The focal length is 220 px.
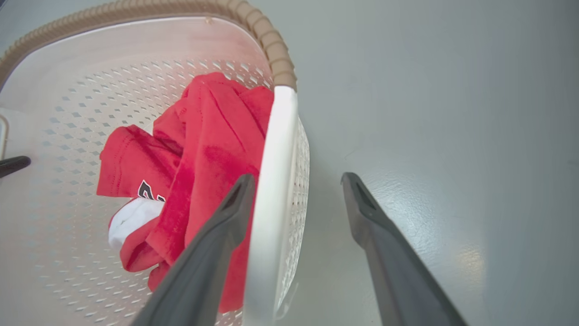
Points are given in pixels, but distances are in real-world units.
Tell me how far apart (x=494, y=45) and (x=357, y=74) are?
121 mm

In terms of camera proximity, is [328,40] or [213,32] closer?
[213,32]

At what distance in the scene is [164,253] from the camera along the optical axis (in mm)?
123

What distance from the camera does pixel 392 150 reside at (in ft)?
0.658

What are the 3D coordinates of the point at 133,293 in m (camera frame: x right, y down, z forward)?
(-0.141, 0.118, 0.194)

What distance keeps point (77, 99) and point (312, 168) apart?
233 mm

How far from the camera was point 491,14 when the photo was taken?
7.68 inches

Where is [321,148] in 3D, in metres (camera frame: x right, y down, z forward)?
(0.031, -0.013, 0.218)

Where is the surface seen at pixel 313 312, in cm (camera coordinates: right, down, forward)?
(2.1, 13.5, 19.8)

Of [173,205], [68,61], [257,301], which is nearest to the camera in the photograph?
[257,301]

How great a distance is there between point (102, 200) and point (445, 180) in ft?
1.123

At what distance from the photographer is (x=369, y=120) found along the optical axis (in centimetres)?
21.1

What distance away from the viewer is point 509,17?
19.0cm

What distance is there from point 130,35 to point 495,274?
0.330 meters

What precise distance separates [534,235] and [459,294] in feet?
0.241

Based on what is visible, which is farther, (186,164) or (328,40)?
(328,40)

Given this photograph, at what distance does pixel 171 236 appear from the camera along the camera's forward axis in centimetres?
12.5

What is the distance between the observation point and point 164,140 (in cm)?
18.2

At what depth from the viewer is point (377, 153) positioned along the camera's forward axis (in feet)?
0.668

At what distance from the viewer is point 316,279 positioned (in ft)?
0.662

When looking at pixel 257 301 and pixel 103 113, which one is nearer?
pixel 257 301

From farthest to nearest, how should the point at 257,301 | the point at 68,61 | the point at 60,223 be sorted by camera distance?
the point at 60,223 > the point at 68,61 > the point at 257,301

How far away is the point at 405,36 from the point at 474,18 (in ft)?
0.202
